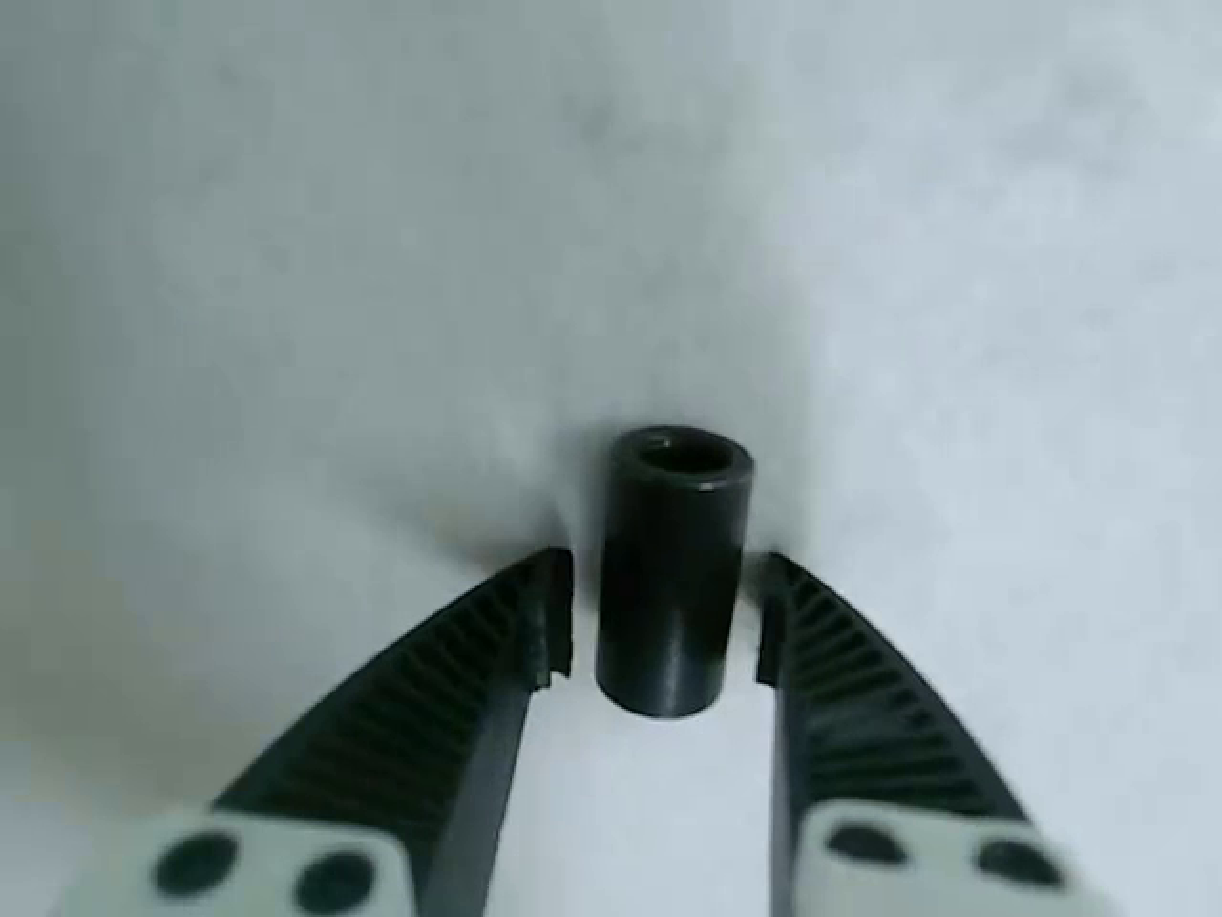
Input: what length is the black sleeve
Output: 1.7 in.
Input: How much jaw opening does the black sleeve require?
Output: 0.8 in.
